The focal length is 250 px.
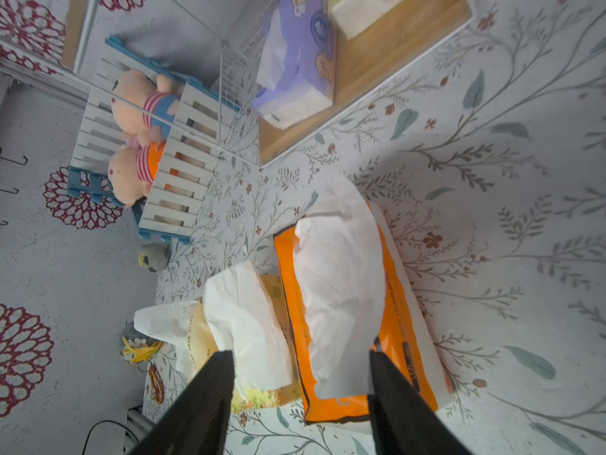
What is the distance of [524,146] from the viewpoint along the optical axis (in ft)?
0.633

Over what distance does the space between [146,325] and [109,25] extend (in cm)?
58.0

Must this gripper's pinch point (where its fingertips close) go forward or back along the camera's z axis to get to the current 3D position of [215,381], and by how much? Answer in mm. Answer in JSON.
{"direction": "back", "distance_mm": 17}

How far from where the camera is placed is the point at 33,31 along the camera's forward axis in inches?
20.85

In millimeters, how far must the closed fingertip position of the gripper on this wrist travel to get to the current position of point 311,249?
91

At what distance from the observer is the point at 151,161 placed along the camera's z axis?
504 millimetres

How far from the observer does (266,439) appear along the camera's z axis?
12.31 inches

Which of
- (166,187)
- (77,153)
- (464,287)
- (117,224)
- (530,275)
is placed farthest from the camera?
(117,224)

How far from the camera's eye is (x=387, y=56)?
27.5 centimetres

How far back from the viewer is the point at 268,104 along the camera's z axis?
0.326 metres

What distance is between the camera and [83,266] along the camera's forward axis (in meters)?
0.630

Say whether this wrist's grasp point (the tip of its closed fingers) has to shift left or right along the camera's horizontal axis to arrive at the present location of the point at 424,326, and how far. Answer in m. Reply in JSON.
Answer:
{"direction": "right", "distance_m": 0.098}

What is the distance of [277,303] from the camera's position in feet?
0.845

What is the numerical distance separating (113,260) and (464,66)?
2.725 ft

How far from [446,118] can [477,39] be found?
0.069m

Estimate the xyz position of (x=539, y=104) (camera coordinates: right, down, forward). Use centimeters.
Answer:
(17.6, -8.6, 19.1)

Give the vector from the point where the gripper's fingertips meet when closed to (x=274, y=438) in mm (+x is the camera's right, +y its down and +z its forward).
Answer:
(-33, 184, 209)

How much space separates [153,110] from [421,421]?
1.926ft

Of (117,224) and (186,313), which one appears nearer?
(186,313)

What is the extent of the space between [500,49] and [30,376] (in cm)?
91.4

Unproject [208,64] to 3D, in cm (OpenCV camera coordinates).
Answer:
(-23.3, -37.3, 61.2)

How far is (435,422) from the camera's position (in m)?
0.063

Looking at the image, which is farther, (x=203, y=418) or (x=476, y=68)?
(x=476, y=68)

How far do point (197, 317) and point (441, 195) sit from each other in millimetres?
323

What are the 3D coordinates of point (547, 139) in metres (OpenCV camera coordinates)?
(0.175, -0.059, 0.185)

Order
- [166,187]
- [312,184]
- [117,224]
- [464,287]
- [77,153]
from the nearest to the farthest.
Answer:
[464,287]
[312,184]
[166,187]
[77,153]
[117,224]
